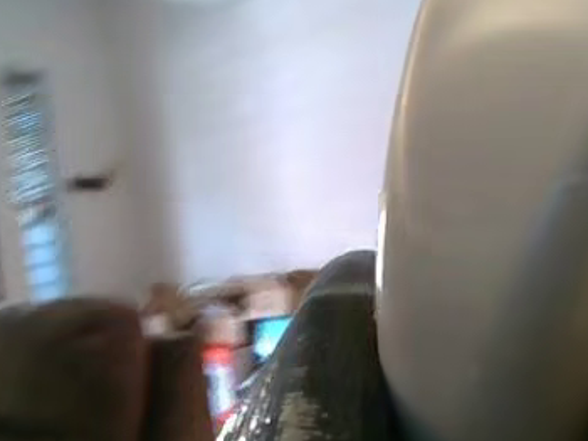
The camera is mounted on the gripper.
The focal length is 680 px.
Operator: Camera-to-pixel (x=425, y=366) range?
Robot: 5.8 centimeters
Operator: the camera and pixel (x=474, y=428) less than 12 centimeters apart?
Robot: yes
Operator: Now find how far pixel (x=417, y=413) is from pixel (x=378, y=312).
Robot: 1.0 centimeters
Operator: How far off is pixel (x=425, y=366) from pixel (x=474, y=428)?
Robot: 0.7 centimeters
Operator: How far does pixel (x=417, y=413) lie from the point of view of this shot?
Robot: 5.9 centimeters
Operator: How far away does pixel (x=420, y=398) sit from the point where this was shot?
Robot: 5.9 centimeters
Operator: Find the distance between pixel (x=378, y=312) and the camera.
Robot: 6.3 centimeters
